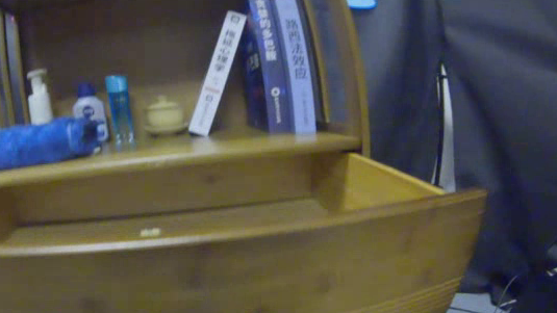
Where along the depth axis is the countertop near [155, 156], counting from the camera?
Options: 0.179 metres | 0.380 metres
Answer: 0.380 metres
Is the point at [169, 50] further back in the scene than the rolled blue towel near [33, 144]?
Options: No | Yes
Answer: Yes
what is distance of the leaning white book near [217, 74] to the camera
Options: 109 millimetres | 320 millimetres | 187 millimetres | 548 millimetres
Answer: 548 millimetres
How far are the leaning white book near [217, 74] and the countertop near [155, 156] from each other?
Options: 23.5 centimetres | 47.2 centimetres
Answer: 23.5 centimetres
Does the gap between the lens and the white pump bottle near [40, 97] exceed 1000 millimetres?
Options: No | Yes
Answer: No
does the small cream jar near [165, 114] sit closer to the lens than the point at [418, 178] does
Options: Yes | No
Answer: Yes
